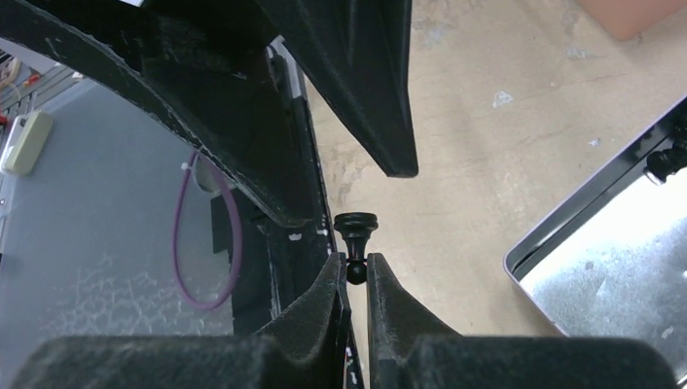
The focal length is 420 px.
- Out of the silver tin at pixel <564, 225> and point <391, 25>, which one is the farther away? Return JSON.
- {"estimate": "silver tin at pixel <564, 225>"}
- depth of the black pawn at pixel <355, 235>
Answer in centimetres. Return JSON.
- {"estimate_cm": 14.6}
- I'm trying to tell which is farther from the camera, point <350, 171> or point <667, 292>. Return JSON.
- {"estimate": "point <350, 171>"}
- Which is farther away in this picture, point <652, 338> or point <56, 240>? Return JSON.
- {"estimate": "point <56, 240>"}
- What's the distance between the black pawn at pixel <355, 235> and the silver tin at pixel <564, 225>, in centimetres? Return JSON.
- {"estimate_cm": 21.4}
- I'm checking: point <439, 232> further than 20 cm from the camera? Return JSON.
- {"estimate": true}
